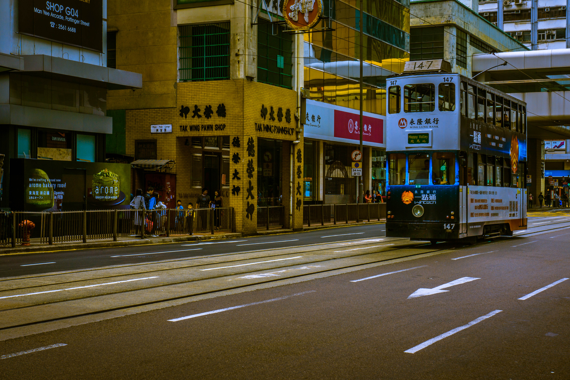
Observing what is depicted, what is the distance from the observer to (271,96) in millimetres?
24922

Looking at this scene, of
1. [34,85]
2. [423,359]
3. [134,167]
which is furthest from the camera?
[134,167]

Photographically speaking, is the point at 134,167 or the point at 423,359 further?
the point at 134,167

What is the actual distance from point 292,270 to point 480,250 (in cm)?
699

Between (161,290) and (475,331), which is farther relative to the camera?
(161,290)

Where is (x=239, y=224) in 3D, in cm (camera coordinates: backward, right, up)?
(-2309, -176, -133)

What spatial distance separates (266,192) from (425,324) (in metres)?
21.2

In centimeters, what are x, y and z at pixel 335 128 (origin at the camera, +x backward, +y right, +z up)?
(-3111, 265, 319)

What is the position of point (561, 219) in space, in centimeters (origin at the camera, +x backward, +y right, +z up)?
(-3350, 1555, -168)

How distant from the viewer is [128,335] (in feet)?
21.8

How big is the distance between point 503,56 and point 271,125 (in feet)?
95.2

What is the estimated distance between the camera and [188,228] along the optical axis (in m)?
20.7

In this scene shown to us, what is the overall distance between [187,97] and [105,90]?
10.7 ft

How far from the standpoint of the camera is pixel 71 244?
54.6ft

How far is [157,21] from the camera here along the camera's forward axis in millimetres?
24781

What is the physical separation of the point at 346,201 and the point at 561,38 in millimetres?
57999

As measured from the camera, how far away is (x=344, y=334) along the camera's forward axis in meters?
6.75

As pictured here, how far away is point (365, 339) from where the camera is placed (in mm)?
6559

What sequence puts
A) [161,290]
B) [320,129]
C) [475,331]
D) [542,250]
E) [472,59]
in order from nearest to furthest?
[475,331] → [161,290] → [542,250] → [320,129] → [472,59]

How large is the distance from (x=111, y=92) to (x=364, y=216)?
1413 cm

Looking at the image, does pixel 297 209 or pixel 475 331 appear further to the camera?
pixel 297 209

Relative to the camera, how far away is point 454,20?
1783 inches

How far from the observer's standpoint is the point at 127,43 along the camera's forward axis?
25.3m
